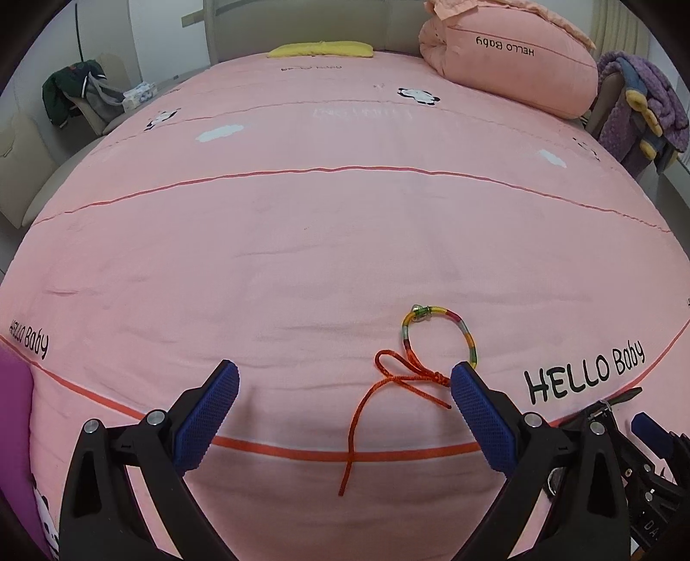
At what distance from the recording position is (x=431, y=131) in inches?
12.38

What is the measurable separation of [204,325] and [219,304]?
17 millimetres

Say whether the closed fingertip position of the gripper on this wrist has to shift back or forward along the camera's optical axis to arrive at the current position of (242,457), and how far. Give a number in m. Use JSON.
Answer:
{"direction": "back", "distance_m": 0.022}

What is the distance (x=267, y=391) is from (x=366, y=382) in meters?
0.05

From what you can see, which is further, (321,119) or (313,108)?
(313,108)

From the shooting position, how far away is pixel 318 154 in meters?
0.26

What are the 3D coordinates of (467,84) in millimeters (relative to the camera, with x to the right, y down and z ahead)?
(388, -648, 587)

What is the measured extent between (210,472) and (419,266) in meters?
0.18

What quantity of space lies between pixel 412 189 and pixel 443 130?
0.611 feet

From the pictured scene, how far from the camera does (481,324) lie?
0.15 meters

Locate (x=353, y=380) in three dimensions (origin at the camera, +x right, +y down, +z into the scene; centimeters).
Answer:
(0.4, 4.9, 13.5)

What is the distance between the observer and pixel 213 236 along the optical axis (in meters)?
0.19

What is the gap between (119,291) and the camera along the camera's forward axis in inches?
6.27

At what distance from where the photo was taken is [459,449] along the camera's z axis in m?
0.11

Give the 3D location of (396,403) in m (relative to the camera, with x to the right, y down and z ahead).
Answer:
(0.026, 0.060, 0.128)

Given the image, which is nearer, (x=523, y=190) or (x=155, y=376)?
(x=155, y=376)

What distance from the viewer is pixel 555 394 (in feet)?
0.41

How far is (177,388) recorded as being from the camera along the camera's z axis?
12.5 cm

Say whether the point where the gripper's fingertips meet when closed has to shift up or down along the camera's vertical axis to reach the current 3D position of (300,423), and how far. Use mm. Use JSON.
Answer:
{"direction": "down", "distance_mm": 35}

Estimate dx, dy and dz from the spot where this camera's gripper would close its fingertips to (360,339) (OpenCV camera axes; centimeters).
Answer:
(0.9, -0.6, 1.8)

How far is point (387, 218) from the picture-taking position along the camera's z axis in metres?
0.20

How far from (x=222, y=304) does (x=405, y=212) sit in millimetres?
157

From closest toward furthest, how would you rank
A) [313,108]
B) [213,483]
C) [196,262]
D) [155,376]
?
[213,483]
[155,376]
[196,262]
[313,108]

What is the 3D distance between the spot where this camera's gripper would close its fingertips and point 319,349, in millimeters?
20

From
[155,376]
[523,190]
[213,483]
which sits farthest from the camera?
[523,190]

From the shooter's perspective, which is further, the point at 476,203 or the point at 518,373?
the point at 476,203

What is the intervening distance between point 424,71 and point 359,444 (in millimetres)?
1051
